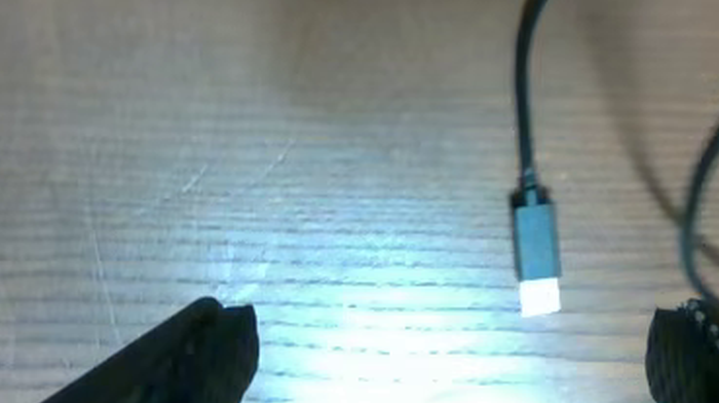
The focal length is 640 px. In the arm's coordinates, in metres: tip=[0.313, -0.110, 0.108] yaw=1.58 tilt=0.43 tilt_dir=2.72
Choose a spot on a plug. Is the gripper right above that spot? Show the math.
Plug: pixel (536, 248)
Going straight down, the gripper lands at: (388, 189)
Error right in the picture ≈ 0.051 m
Error up in the picture ≈ -0.022 m
Picture right, in the arm's axes = (cos(yaw), sin(yaw)) = (cos(1.58), sin(1.58)) = (-0.009, 1.000)
Picture up, in the arm's axes = (-sin(yaw), cos(yaw)) = (-1.000, -0.009)
Move = error right × picture right + error up × picture up = 0.051 × (-0.009, 1.000) + (-0.022) × (-1.000, -0.009) = (0.022, 0.051) m
Goal = tip + move = (0.313, -0.110) + (0.022, 0.051) = (0.335, -0.059) m
Distance to move = √(0.022² + 0.051²) = 0.056 m
Lined up (within 0.02 m)? 0.056 ≥ 0.02, so no
